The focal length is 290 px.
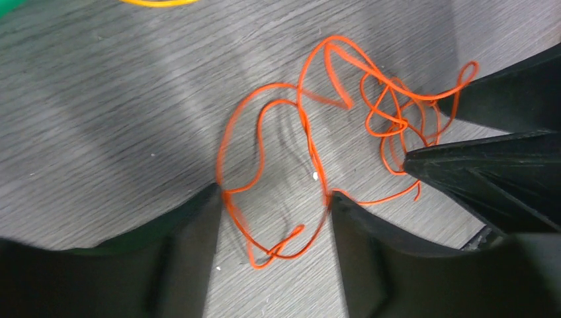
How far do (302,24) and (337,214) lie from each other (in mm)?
98

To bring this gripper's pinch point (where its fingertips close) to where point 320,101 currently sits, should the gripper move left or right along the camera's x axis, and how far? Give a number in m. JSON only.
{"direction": "right", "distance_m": 0.027}

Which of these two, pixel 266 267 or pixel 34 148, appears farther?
pixel 266 267

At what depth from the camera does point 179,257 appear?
8.4cm

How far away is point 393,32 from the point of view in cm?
17.9

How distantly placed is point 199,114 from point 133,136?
31 millimetres

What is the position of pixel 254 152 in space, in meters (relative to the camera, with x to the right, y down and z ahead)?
(-0.014, -0.004, 0.157)

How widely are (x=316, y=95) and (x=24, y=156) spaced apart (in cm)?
13.7

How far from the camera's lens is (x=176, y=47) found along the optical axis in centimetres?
12.4

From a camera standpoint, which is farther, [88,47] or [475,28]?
[475,28]

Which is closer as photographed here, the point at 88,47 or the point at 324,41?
the point at 88,47

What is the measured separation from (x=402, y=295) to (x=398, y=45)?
0.551 ft

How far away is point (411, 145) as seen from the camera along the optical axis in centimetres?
21.9

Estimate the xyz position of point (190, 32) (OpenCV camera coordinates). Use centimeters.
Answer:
(-4.0, -5.6, 12.5)

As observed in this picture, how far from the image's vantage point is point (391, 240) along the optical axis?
0.260 feet

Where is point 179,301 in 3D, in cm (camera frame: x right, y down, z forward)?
(-3.0, 4.2, 8.5)

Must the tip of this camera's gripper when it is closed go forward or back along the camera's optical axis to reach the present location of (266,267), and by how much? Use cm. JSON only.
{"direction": "forward", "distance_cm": 3.7}

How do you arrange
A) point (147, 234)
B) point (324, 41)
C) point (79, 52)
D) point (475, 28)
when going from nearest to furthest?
point (147, 234), point (79, 52), point (324, 41), point (475, 28)

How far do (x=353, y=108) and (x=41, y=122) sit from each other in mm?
157

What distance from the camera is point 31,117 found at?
0.353 feet

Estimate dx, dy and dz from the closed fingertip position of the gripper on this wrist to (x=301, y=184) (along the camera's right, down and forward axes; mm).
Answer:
(16, -3, 30)

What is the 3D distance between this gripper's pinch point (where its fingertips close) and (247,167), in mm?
22

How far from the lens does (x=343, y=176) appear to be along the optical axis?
194 mm

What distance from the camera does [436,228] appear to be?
273 millimetres

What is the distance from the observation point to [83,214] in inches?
4.95

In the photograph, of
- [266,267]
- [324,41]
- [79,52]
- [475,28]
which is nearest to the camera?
[79,52]

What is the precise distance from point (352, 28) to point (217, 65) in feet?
0.272
